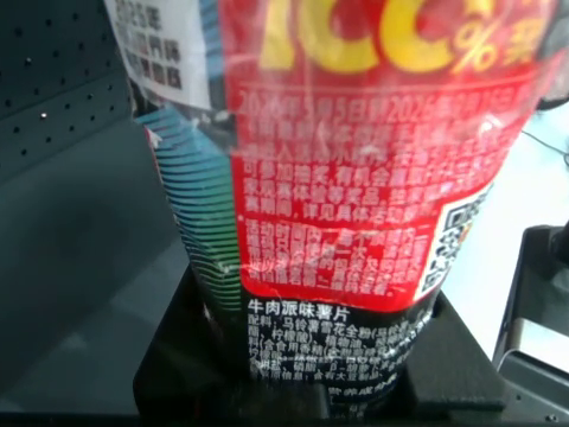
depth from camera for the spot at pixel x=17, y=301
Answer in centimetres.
23.9 cm

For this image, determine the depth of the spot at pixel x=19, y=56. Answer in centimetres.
25.7 cm

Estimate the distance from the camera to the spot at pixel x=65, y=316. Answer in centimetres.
24.2 cm

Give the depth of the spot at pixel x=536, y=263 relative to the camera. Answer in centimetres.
49.6 cm

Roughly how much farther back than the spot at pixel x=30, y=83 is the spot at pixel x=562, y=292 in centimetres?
18.9 cm

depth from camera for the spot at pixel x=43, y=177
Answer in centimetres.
31.3 cm

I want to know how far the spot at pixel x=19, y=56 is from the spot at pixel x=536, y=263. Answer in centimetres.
57.5 cm

